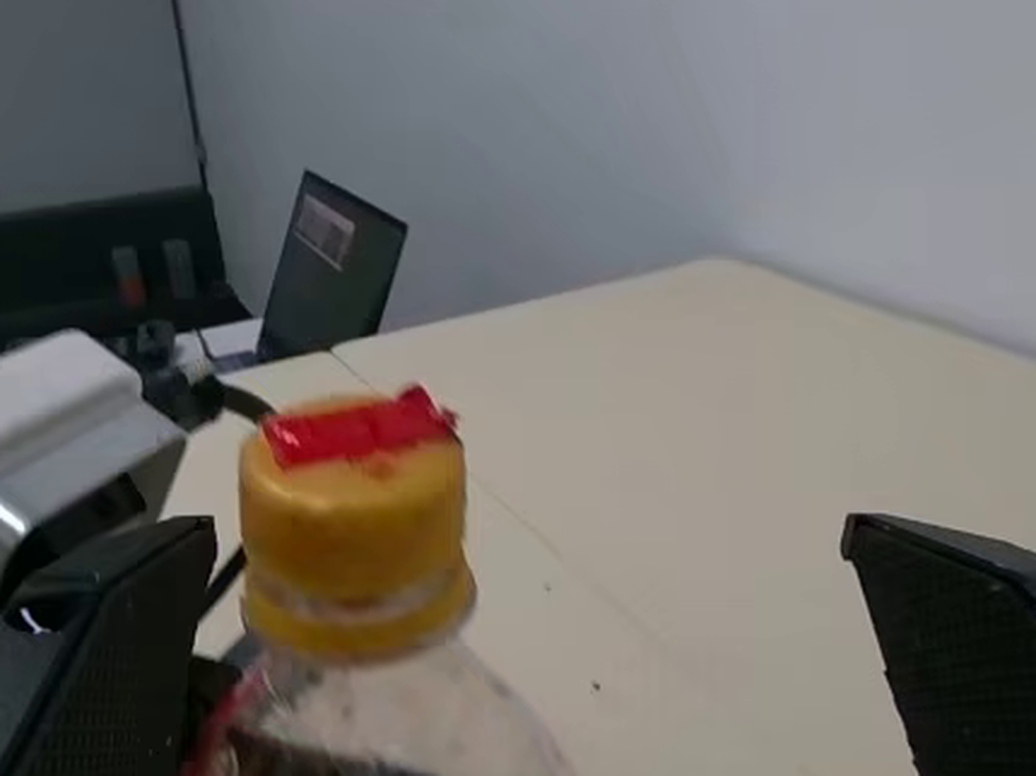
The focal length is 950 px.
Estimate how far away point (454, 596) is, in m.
0.116
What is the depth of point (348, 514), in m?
0.105
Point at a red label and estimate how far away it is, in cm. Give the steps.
Position in the image: (401, 422)
Edges: (272, 447), (446, 410)
Span in pixels = sqrt((446 - 272)**2 + (447 - 410)**2) = 178 px
True span ~ 2.3 cm
Depth = focal length * true span / span in pixels = 950 * 2.3 / 178 = 12.3 cm
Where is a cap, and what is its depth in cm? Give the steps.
Position in the image: (352, 478)
Edges: (345, 398), (361, 655)
Span in pixels = sqrt((361 - 345)**2 + (655 - 398)**2) = 257 px
True span ~ 3.2 cm
Depth = focal length * true span / span in pixels = 950 * 3.2 / 257 = 11.8 cm
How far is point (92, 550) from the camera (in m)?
0.087
